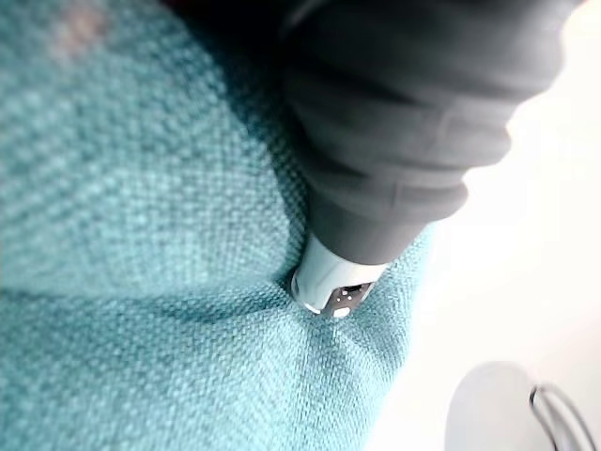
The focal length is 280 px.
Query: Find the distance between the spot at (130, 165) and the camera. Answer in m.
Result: 0.091m
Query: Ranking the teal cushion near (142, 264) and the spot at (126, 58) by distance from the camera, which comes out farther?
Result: The teal cushion near (142, 264)
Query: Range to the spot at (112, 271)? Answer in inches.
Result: 4.1in
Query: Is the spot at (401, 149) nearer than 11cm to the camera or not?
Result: Yes
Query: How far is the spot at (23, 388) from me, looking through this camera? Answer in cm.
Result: 6.5cm
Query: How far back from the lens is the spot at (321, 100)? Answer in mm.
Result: 61mm
